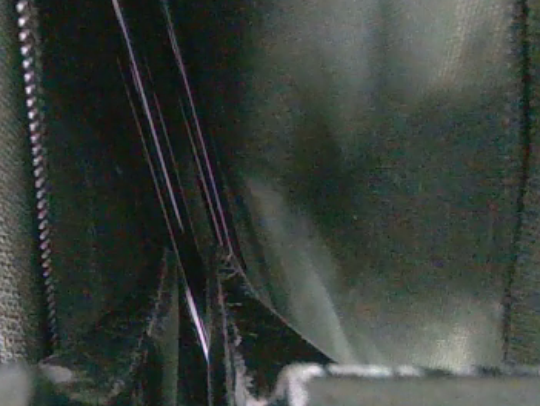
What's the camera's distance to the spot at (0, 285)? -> 9.0 centimeters
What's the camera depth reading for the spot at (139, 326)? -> 9.2 centimeters
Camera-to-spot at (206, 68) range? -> 14.1 centimeters
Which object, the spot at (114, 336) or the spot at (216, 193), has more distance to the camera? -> The spot at (216, 193)
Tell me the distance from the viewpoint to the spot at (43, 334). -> 9.7 centimeters
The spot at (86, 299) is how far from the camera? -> 11.1 centimeters
